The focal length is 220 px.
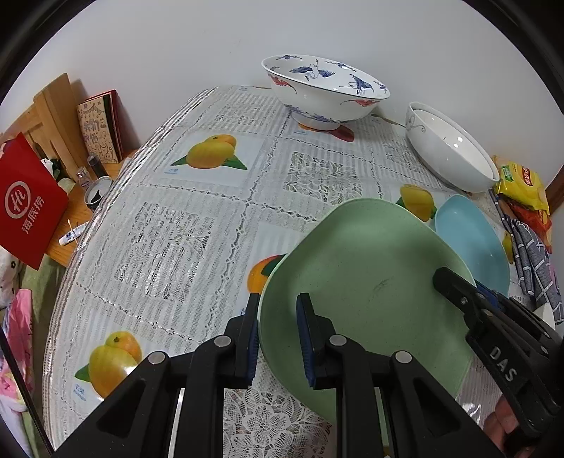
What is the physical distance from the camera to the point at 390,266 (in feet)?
0.485

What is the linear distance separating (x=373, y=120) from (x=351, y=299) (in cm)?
33.6

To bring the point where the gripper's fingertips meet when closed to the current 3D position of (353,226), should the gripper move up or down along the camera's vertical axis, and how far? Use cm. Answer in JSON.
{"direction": "up", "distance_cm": 4.9}

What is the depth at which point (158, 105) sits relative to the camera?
0.377m

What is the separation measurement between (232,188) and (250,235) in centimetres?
5.5

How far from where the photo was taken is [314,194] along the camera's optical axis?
203 mm

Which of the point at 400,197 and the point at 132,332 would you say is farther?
the point at 400,197

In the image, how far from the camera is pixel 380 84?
0.753 feet

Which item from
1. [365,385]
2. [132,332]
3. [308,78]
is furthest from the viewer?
[308,78]

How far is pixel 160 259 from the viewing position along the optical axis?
0.524 ft

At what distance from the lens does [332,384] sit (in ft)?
0.216

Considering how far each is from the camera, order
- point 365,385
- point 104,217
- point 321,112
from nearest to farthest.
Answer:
point 365,385 → point 104,217 → point 321,112

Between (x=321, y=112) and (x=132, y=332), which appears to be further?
(x=321, y=112)

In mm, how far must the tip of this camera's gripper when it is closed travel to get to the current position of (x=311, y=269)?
30

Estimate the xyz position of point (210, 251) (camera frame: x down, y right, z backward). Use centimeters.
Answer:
(0.4, -5.4, -16.8)

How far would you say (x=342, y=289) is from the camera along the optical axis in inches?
5.53

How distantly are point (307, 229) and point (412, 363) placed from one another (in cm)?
13.6

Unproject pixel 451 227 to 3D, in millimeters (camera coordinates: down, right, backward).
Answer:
(-21, 209, -200)

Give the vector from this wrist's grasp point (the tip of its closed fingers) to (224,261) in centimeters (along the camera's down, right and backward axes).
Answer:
(-2.2, -4.2, -3.4)

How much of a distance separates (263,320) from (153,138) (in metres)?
0.283

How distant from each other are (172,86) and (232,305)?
476mm

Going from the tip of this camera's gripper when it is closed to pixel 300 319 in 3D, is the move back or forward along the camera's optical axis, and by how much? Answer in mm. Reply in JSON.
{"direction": "back", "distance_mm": 32}

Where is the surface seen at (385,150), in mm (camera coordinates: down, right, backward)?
(-138, 155, -265)

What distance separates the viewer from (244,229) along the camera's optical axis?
0.589 ft

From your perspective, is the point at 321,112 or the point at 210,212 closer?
the point at 210,212

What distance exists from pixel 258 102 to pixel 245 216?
232mm

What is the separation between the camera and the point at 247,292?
0.156m
